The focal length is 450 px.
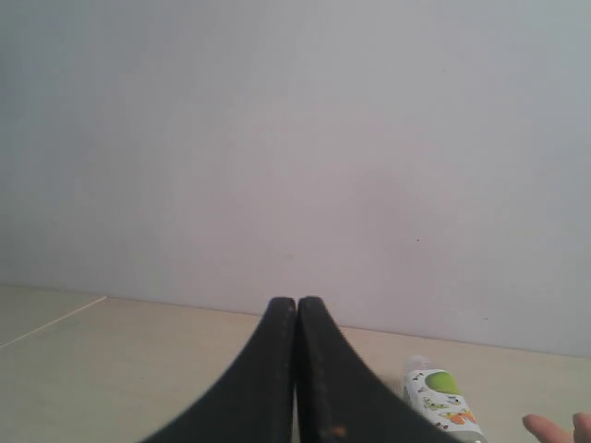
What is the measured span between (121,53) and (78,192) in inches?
12.24

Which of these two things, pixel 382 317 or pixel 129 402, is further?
pixel 382 317

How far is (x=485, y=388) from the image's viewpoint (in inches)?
23.33

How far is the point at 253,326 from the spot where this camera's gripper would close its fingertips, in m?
0.750

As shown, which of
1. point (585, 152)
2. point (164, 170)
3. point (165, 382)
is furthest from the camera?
point (164, 170)

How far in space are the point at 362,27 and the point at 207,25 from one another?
25.4cm

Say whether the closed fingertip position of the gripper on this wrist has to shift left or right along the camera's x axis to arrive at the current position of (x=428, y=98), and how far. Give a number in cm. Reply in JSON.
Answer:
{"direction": "right", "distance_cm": 18.6}

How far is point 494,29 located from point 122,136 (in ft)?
2.124

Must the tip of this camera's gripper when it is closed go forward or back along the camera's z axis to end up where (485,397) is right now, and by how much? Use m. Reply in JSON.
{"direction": "forward", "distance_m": 0.454}

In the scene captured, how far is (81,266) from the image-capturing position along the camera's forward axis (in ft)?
3.335

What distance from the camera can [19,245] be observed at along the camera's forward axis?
1074mm

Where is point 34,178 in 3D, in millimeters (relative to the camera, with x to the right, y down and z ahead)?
(-555, -56, 983)

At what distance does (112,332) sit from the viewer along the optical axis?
0.884 meters

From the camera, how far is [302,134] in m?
0.723

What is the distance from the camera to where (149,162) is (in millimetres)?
855

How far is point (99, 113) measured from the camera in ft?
2.844

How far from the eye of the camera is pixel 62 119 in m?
0.907

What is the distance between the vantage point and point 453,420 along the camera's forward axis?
1.471 ft

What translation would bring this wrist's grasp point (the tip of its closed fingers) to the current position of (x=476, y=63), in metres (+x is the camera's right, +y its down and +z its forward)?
(0.238, -0.217, 0.480)

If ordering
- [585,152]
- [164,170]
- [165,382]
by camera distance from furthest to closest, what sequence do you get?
[164,170], [165,382], [585,152]

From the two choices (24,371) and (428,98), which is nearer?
(428,98)

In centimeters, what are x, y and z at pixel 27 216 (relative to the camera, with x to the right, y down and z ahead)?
(-59.8, 2.6, 102.9)

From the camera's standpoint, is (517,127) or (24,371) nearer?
(517,127)

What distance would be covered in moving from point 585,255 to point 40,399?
2.622ft

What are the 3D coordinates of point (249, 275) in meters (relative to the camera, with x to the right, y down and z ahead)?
(-0.083, 0.132, 0.847)

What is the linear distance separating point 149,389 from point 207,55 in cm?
52.6

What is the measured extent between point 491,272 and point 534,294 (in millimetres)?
62
